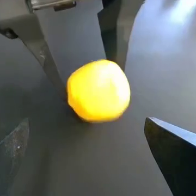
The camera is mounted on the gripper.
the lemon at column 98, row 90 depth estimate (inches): 5
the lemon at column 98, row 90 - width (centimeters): 5
